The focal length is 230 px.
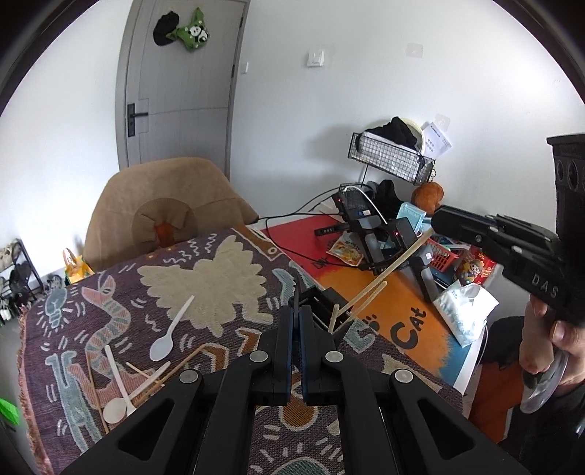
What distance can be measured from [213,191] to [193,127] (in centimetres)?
112.5

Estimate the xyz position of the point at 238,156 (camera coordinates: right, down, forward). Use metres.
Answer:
(-0.416, -0.738, 1.546)

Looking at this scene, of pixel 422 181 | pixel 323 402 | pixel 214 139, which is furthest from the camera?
pixel 214 139

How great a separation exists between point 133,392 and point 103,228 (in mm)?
489

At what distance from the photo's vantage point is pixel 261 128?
1236 mm

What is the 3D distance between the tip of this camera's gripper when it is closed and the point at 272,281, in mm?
335

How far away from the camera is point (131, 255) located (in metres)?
0.551

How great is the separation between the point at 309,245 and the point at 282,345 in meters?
0.510

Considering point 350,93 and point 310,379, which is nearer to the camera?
point 310,379

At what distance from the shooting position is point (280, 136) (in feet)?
3.711

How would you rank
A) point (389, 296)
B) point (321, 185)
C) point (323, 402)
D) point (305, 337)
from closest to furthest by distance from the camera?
point (323, 402)
point (305, 337)
point (389, 296)
point (321, 185)

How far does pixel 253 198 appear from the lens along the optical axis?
1.549 meters

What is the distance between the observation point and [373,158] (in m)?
0.630

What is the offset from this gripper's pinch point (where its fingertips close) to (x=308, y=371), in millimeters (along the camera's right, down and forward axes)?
(6, 8, -56)

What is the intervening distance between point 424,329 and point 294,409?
32.4 cm

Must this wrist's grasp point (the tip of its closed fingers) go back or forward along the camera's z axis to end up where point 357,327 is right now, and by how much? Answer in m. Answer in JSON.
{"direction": "forward", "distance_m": 0.258}

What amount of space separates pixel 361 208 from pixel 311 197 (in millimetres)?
578

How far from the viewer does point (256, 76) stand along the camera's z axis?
3.588ft

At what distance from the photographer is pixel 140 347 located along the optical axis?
11.33 inches

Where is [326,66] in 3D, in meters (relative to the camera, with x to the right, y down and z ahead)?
(0.145, -0.841, 0.738)

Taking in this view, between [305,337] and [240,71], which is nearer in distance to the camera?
[305,337]

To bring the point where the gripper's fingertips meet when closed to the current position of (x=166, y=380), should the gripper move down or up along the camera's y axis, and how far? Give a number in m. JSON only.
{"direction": "down", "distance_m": 0.154}

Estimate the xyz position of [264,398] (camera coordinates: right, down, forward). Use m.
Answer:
(-0.010, 0.050, 0.066)

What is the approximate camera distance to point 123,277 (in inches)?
15.39

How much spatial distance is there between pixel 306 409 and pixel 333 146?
0.951 m

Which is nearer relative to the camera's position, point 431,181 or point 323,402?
point 323,402

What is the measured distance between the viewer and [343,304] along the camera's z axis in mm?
274
